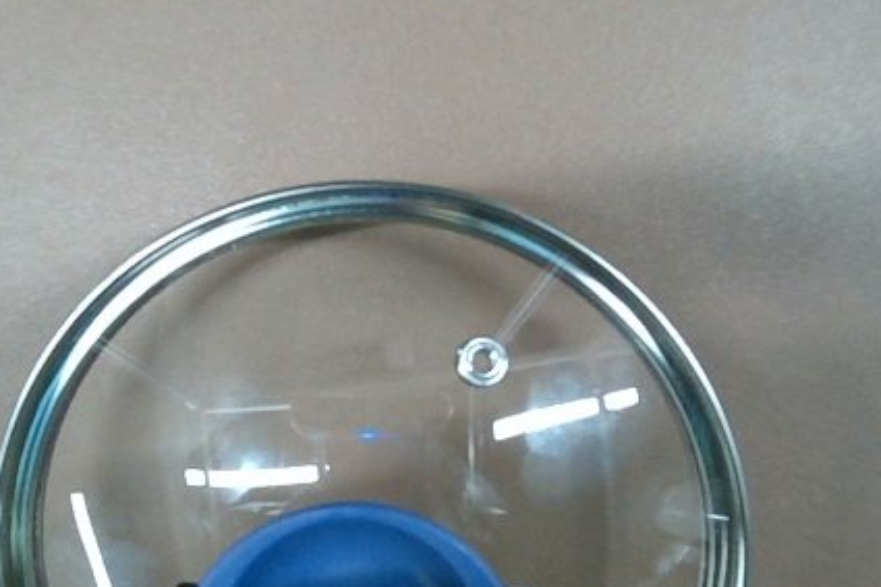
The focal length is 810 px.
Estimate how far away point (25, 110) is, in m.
0.203
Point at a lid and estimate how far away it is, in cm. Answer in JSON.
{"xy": [415, 349], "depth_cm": 20.6}
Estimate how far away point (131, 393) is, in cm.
20.6
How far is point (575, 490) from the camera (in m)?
0.211
